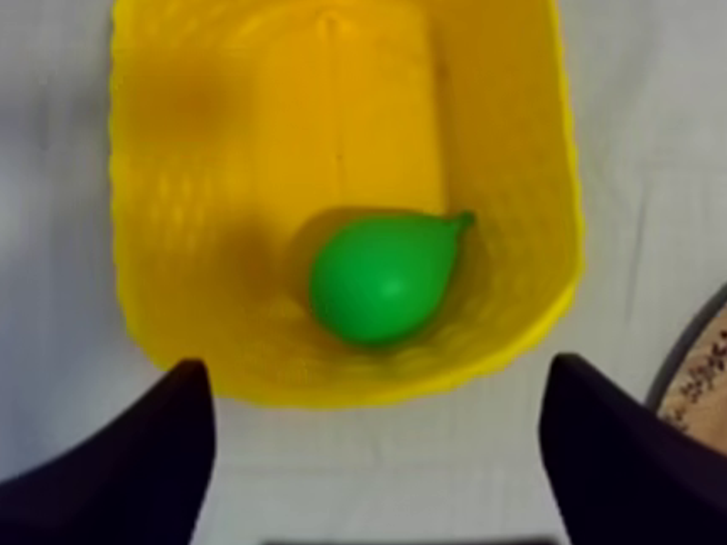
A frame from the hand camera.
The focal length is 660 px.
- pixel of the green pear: (382, 277)
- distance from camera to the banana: not in frame
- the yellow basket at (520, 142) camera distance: 30.1 centimetres
